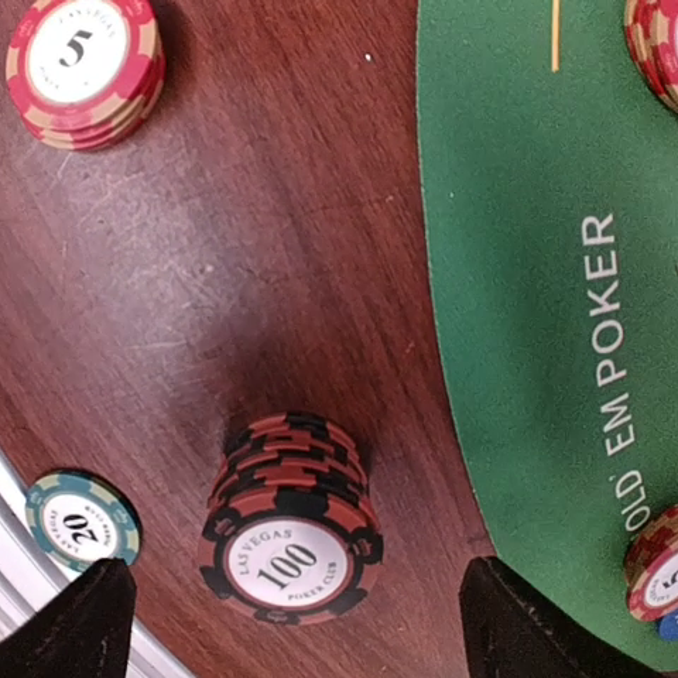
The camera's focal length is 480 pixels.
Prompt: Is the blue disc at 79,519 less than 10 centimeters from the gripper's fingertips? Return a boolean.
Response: True

